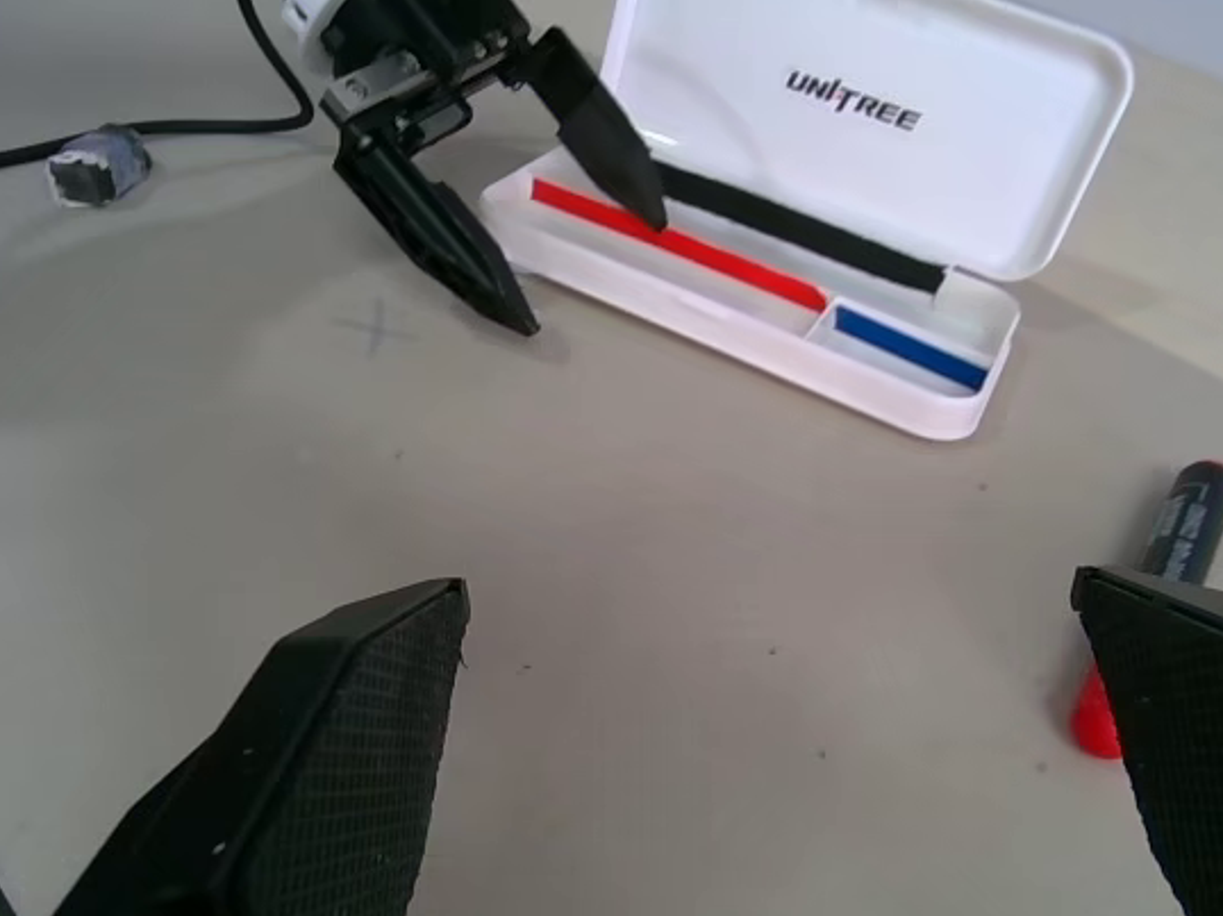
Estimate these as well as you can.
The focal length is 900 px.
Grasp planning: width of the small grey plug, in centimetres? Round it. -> 3 cm.
